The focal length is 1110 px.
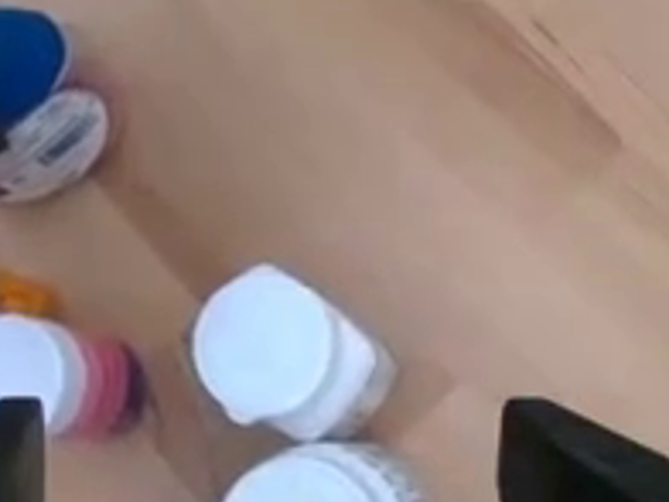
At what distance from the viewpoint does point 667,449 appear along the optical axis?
1.189ft

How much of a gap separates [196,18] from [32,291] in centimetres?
11.9

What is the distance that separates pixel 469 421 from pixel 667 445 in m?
0.060

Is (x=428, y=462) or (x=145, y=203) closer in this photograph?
(x=428, y=462)

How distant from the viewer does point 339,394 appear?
31.2 cm

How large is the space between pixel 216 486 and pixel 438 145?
0.462ft

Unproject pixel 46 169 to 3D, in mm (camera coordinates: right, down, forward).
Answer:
(-101, -28, 377)

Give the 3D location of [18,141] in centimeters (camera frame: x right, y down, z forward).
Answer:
(-10.3, -3.5, 35.0)

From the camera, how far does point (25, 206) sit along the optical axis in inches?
16.36

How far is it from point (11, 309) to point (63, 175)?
0.188 feet

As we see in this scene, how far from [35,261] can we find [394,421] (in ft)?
0.480

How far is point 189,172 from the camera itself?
40.6 cm

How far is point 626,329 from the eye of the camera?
370 mm

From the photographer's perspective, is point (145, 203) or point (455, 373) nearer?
point (455, 373)

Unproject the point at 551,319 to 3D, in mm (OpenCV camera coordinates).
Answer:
(69, 22, 375)

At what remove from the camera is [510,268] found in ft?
1.246

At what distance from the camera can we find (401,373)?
1.248ft

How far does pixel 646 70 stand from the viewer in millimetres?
383

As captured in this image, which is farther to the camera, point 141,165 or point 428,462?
point 141,165

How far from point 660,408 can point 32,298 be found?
215 millimetres

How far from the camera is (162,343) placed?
1.302 feet
